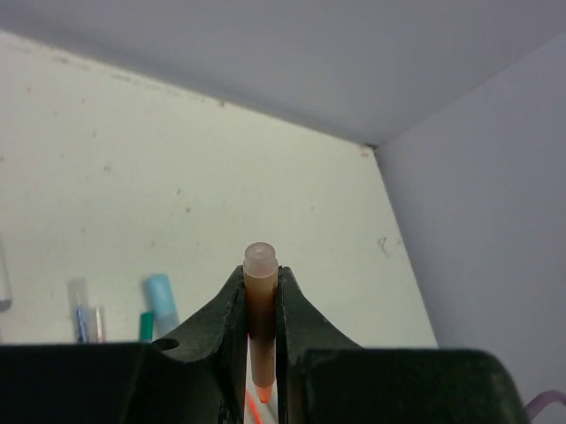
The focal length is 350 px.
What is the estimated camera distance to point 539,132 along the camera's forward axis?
0.670m

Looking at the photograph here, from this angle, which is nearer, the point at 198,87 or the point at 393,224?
the point at 198,87

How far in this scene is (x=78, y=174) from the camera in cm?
38.2

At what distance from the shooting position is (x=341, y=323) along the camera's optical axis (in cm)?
56.7

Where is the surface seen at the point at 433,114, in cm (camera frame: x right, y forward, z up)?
(35.1, 82.8, 24.2)

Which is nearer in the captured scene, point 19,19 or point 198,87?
point 19,19

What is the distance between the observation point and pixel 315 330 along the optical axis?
0.265ft

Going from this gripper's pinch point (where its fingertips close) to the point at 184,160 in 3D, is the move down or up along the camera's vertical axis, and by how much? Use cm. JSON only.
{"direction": "up", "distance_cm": 10.1}

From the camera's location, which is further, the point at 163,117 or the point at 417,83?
the point at 417,83

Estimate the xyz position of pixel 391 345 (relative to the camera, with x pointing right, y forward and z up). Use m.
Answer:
(0.189, 0.629, -0.241)

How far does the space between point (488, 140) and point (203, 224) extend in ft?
2.080

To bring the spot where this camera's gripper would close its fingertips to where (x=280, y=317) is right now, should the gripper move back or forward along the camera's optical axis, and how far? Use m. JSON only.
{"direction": "back", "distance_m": 0.057}

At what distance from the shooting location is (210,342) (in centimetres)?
7.3

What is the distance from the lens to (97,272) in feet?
1.172

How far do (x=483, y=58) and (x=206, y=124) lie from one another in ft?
1.826

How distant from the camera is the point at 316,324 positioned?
3.35 inches

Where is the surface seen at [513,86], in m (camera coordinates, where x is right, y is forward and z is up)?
(0.468, 0.710, 0.268)

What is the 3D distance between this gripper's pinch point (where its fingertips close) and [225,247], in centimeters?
33.7

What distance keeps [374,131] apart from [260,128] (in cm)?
34.5

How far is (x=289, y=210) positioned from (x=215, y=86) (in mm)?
243

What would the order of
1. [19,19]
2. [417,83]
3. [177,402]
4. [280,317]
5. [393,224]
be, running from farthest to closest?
[393,224], [417,83], [19,19], [280,317], [177,402]

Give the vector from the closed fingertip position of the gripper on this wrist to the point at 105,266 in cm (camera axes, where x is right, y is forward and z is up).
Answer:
(-18.7, 21.7, -3.1)

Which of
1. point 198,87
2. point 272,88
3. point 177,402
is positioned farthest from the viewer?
point 272,88

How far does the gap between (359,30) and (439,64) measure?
0.723ft

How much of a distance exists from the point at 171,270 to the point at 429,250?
24.41 inches

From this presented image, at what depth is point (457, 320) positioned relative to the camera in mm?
752

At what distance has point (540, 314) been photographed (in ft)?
2.121
